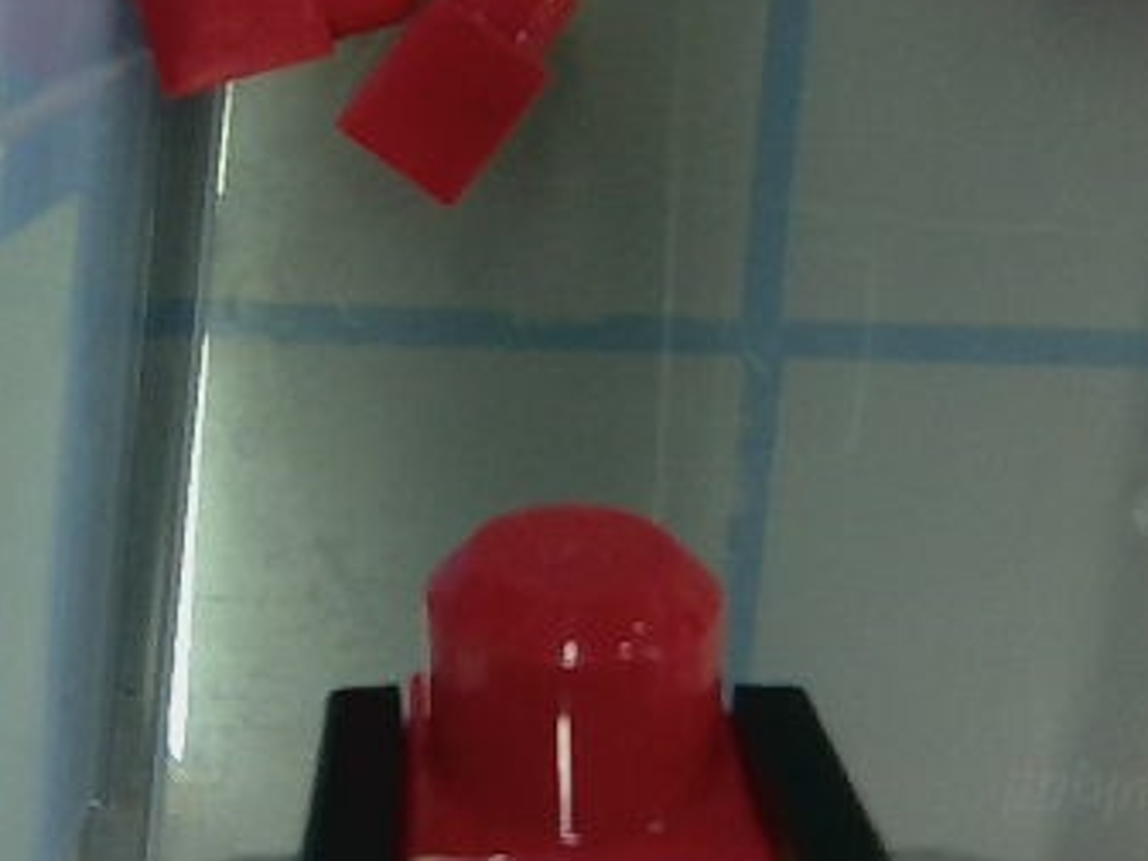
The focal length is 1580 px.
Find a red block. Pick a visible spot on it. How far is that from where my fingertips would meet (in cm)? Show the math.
Where the fingertips would meet: at (565, 783), depth ≈ 16.0 cm
Red block: at (459, 80), depth ≈ 33.8 cm
Ahead = object depth - fingertip depth = 33.8 - 16.0 = 17.8 cm
Right of the fingertips ≈ -0.9 cm
Down from the fingertips ≈ -8.6 cm
Straight-line distance = √(ahead² + right² + down²) = √(17.8² + (-0.9)² + (-8.6)²) = 19.8 cm
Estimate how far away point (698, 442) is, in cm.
39.7
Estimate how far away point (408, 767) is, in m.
0.14
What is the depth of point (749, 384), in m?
0.40
